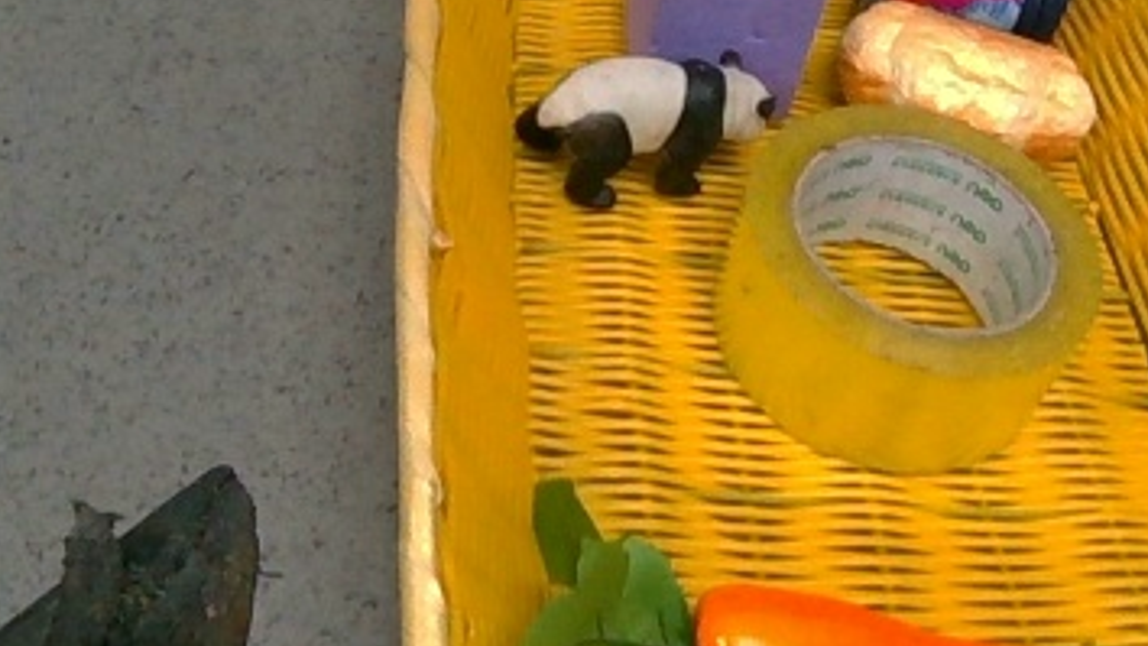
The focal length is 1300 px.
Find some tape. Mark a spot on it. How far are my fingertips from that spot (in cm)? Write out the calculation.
Where the fingertips would meet: at (789, 515), depth ≈ 10.2 cm
Tape: at (880, 391), depth ≈ 36.1 cm
Forward = object depth − fingertip depth = 36.1 − 10.2 = 25.9 cm
Right of the fingertips ≈ 5.1 cm
Down from the fingertips ≈ 1.2 cm
Distance = √(forward² + right² + down²) = √(25.9² + 5.1² + 1.2²) = 26.4 cm
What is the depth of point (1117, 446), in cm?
41.2
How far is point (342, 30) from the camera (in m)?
0.483
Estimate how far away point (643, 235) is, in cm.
43.4
